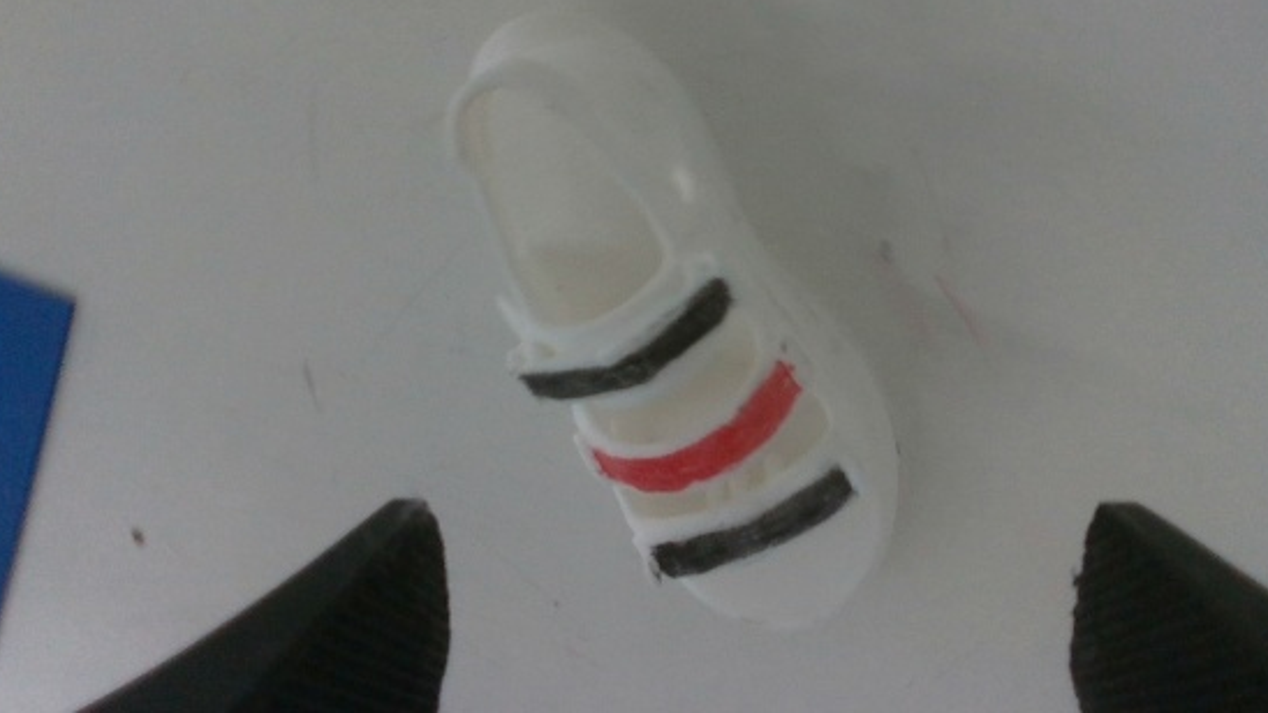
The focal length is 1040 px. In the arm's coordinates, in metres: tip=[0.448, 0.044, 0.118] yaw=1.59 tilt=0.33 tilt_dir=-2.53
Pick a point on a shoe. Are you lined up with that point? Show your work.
Shoe: pixel (702, 366)
Going straight down, the gripper lands at: (825, 417)
Error right in the image: about -0.022 m
Error up in the image: about 0.012 m
Image right, in the arm's axes = (cos(yaw), sin(yaw)) = (cos(1.59), sin(1.59)) = (-0.019, 1.000)
Image up, in the arm's axes = (-sin(yaw), cos(yaw)) = (-1.000, -0.019)
Move = error right * image right + error up * image up = -0.022 * (-0.019, 1.000) + 0.012 * (-1.000, -0.019) = (-0.012, -0.022) m
Goal = tip + move = (0.448, 0.044) + (-0.012, -0.022) = (0.436, 0.022) m
Distance to move = sqrt((-0.012)^2 + (-0.022)^2) = 0.025 m
Lined up (within 0.02 m)? 0.025 >= 0.02, so no
